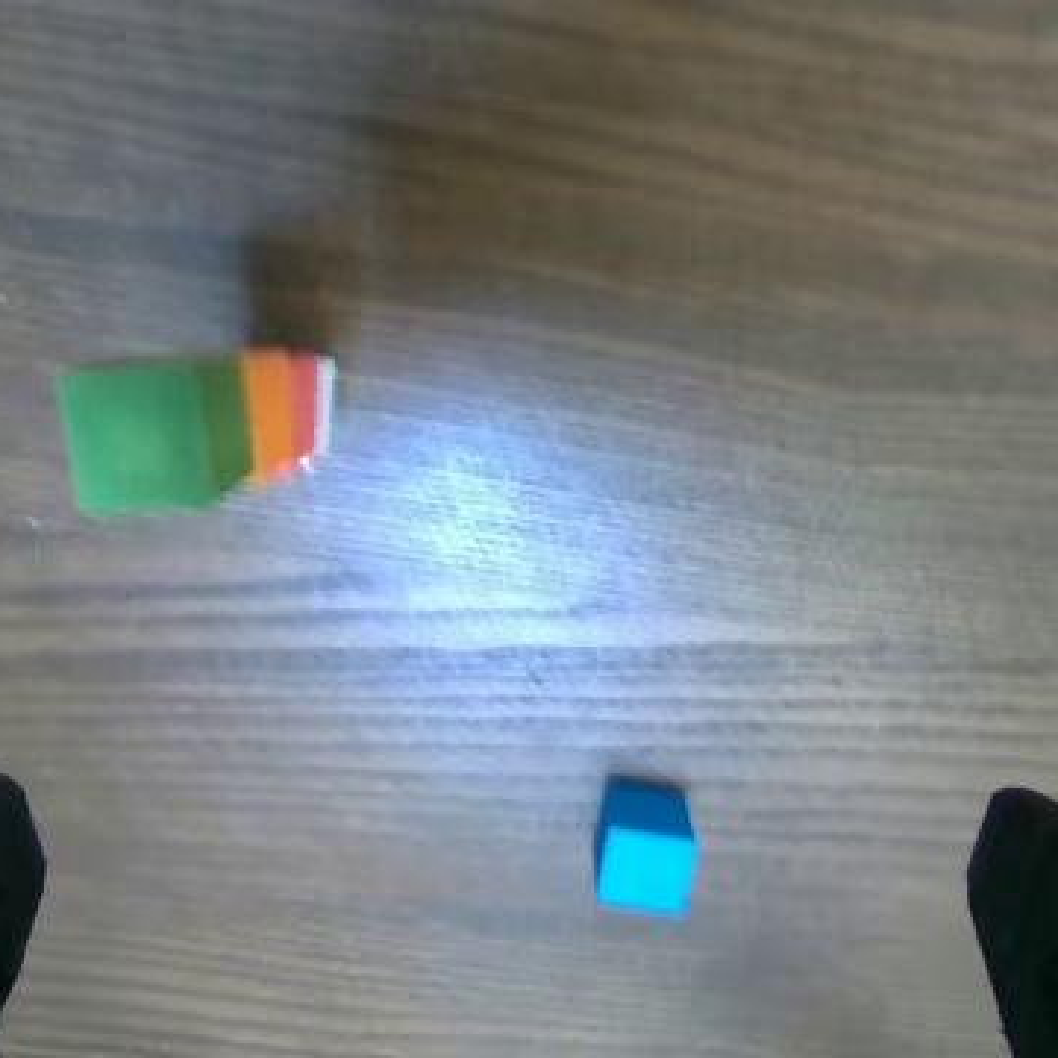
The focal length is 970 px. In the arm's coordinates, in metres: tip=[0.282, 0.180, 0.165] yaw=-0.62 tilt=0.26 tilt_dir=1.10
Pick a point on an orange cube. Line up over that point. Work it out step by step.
Orange cube: at (280, 412)
Going straight down, the gripper lands at: (532, 497)
Gap right in the image ≈ -0.056 m
Gap up in the image ≈ 0.029 m
Image right, in the arm's axes = (cos(yaw), sin(yaw)) = (cos(-0.62), sin(-0.62)) = (0.814, -0.581)
Image up, in the arm's axes = (-sin(yaw), cos(yaw)) = (0.581, 0.814)
Move = gap right × image right + gap up × image up = -0.056 × (0.814, -0.581) + 0.029 × (0.581, 0.814) = (-0.029, 0.056) m
Goal = tip + move = (0.282, 0.180) + (-0.029, 0.056) = (0.253, 0.236) m
Distance to move = √((-0.029)² + 0.056²) = 0.063 m
Lined up to begin with (within 0.02 m)? 0.063 ≥ 0.02, so no
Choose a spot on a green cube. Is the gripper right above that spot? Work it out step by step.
Green cube: at (148, 436)
Going straight down, the gripper lands at: (532, 497)
Gap right in the image ≈ -0.067 m
Gap up in the image ≈ 0.030 m
Image right, in the arm's axes = (cos(yaw), sin(yaw)) = (cos(-0.62), sin(-0.62)) = (0.814, -0.581)
Image up, in the arm's axes = (-sin(yaw), cos(yaw)) = (0.581, 0.814)
Move = gap right × image right + gap up × image up = -0.067 × (0.814, -0.581) + 0.030 × (0.581, 0.814) = (-0.037, 0.063) m
Goal = tip + move = (0.282, 0.180) + (-0.037, 0.063) = (0.245, 0.243) m
Distance to move = √((-0.037)² + 0.063²) = 0.073 m
Lined up (within 0.02 m)? 0.073 ≥ 0.02, so no
